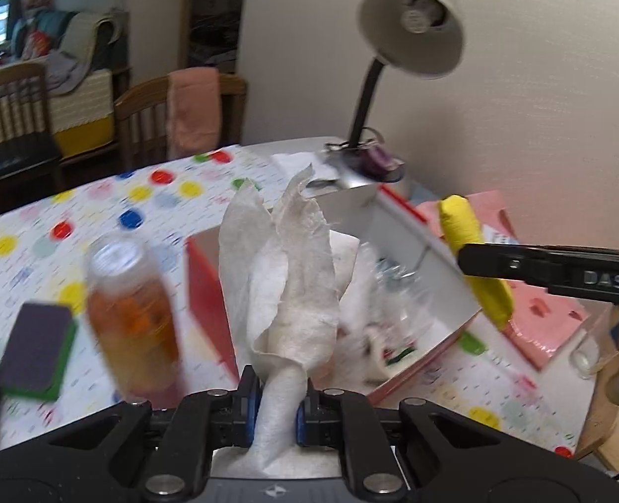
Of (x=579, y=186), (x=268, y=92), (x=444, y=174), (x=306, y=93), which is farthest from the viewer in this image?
(x=268, y=92)

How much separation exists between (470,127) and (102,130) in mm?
1689

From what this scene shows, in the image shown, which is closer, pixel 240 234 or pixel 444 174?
pixel 240 234

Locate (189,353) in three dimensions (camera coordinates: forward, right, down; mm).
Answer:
(349, -119, 101)

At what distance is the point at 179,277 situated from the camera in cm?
42.2

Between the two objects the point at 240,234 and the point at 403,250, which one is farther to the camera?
the point at 403,250

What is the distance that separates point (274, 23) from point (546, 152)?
763 millimetres

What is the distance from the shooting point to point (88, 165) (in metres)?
1.695

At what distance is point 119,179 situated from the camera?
1.797 feet

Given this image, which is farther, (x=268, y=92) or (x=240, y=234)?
(x=268, y=92)

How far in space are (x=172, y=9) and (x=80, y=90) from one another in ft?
2.177

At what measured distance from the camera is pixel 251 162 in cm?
65.3

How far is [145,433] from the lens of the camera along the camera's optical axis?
0.074m

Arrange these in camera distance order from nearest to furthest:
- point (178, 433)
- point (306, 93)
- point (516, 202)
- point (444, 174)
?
point (178, 433) → point (516, 202) → point (444, 174) → point (306, 93)

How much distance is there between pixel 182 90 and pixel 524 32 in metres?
0.867

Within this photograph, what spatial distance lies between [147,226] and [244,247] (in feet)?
1.273

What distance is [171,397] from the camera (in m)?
0.272

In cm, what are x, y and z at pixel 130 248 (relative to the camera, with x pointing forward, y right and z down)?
(20.0, -10.4, -0.3)

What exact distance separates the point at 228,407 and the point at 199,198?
491mm

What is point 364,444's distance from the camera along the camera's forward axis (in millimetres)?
69

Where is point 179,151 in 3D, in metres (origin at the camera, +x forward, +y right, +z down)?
(1.031, -0.377, -0.304)

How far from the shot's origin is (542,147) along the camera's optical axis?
56.3 cm

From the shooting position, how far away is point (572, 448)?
0.334 m
